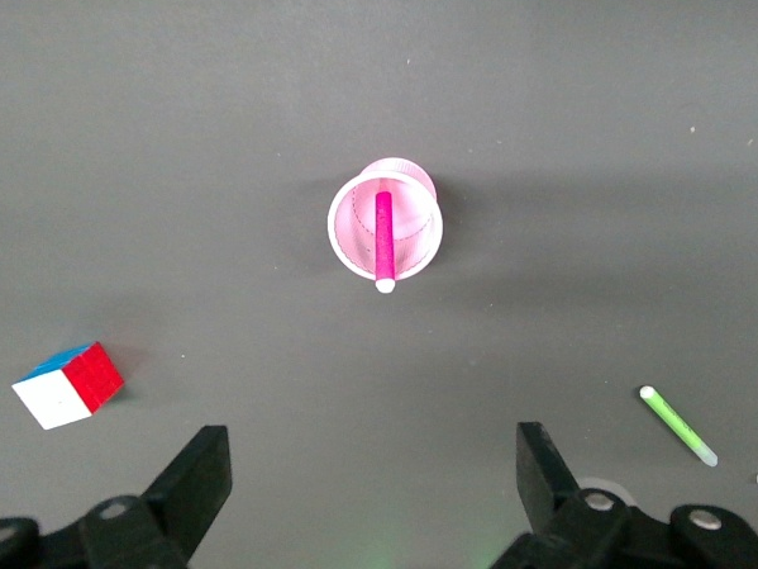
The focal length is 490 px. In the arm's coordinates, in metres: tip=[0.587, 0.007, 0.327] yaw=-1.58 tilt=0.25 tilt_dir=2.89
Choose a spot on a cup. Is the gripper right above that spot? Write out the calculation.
Cup: pixel (415, 227)
Spot straight below the gripper: (415, 222)
Error right in the image ≈ -0.001 m
Error up in the image ≈ -0.005 m
Image right, in the arm's axes = (cos(yaw), sin(yaw)) = (cos(-1.58), sin(-1.58)) = (-0.009, -1.000)
Image up, in the arm's axes = (-sin(yaw), cos(yaw)) = (1.000, -0.009)
Move = error right * image right + error up * image up = -0.001 * (-0.009, -1.000) + (-0.005) * (1.000, -0.009) = (-0.005, 0.001) m
Target = tip + move = (0.587, 0.007) + (-0.005, 0.001) = (0.582, 0.008) m
Distance to move = sqrt((-0.005)^2 + 0.001^2) = 0.005 m
Lined up (within 0.02 m)? 0.005 < 0.02, so yes
